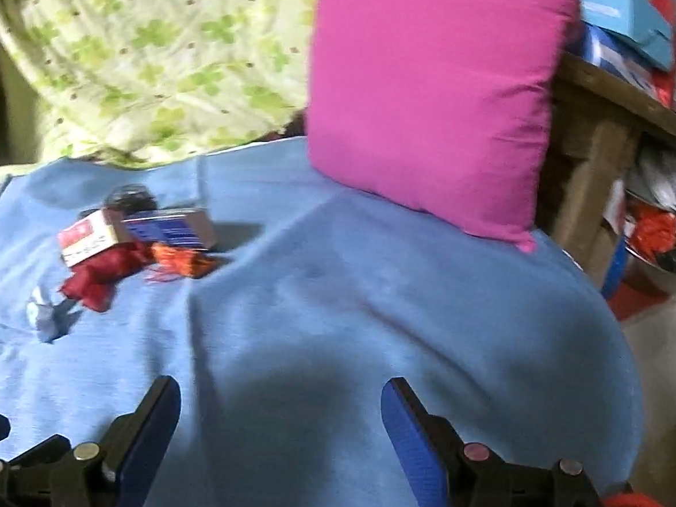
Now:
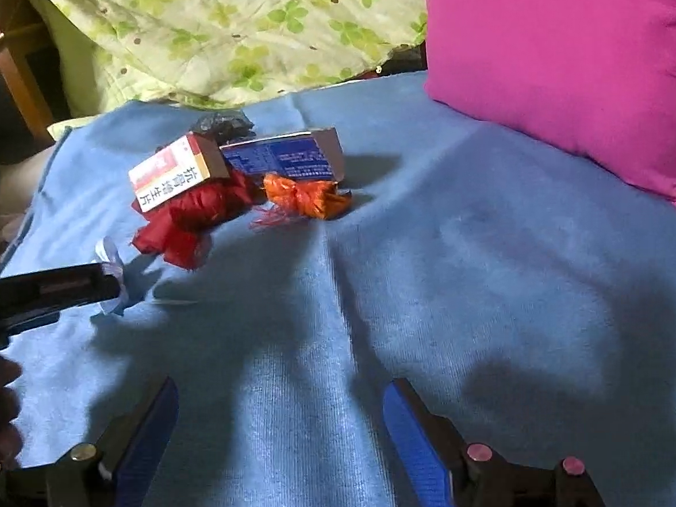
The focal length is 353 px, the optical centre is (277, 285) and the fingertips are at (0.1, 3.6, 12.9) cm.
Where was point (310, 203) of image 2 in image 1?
[182, 266]
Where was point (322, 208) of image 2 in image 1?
[191, 270]
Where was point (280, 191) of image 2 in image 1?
[164, 256]
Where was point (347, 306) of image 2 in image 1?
[195, 341]
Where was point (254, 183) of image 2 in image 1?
[148, 248]
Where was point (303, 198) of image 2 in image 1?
[178, 262]
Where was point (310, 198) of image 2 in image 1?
[182, 262]
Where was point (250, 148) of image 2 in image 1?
[144, 223]
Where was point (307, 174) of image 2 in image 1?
[184, 243]
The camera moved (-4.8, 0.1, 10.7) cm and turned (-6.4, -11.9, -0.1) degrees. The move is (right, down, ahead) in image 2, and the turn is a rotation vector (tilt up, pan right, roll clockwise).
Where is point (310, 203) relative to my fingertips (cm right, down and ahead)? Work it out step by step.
Same point in image 1: (182, 266)
Lens distortion: too large to triangulate
Estimated depth ≈ 25.9 cm
Right of the camera ≈ 2.5 cm
Down from the camera ≈ -6.2 cm
Offset = (right, down, depth) − fingertips = (2.5, -6.2, 25.9) − (0.1, 3.6, 12.9) = (2.4, -9.8, 13.0) cm
If I closed now, would that point be between the fingertips? no
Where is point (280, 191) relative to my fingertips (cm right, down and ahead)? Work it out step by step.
Same point in image 1: (164, 256)
Lens distortion: too large to triangulate
Estimated depth ≈ 27.5 cm
Right of the camera ≈ 0.3 cm
Down from the camera ≈ -7.5 cm
Offset = (right, down, depth) − fingertips = (0.3, -7.5, 27.5) − (0.1, 3.6, 12.9) = (0.2, -11.1, 14.6) cm
If I closed now, would that point be between the fingertips? no
